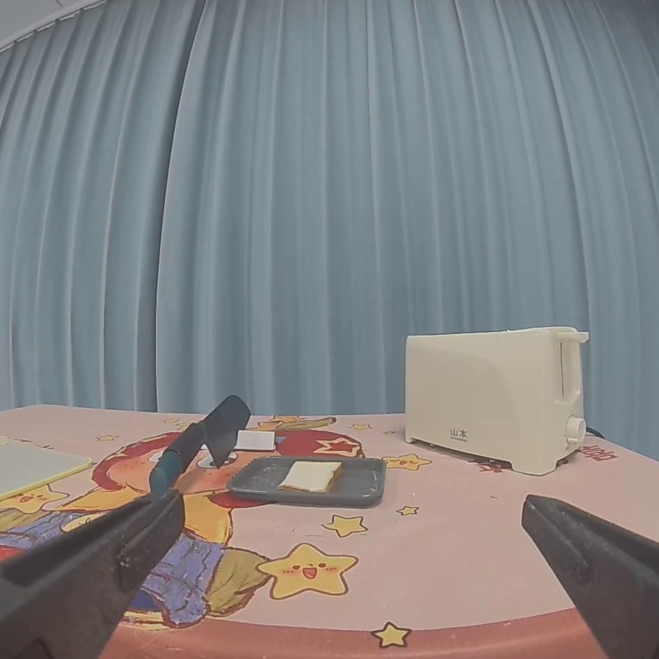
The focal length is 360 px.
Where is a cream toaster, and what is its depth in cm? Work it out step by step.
Pixel: (502, 397)
Endpoints: (496, 459), (497, 331)
Apparent size = sqrt((497 - 496)^2 + (459 - 331)^2) = 128 px
Physical size ≈ 14.7 cm
Distance = focal length * physical size / apparent size = 360 * 14.7 / 128 = 41.3 cm
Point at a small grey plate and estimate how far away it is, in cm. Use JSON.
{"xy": [358, 486], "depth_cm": 34.4}
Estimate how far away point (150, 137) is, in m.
1.28
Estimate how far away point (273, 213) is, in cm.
126.5
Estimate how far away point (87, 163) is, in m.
1.29
